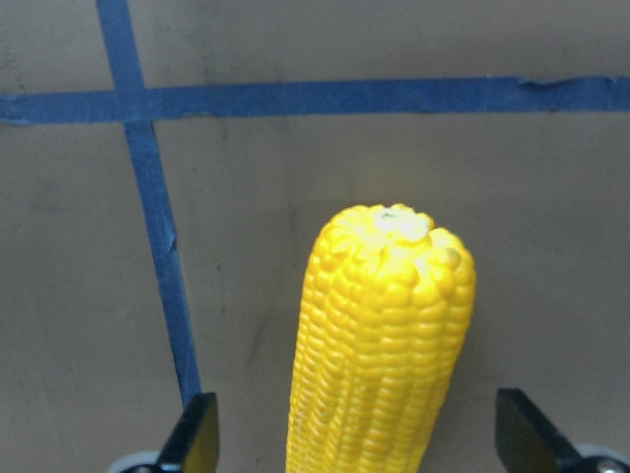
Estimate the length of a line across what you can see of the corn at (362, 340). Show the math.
Real span ~ 4.8 cm
Edge pixels: (298, 333), (459, 352)
Span in pixels = sqrt((459 - 298)**2 + (352 - 333)**2) = 162 px
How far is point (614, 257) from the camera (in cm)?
15.4
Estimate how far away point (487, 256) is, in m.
0.158
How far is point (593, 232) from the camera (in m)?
0.151
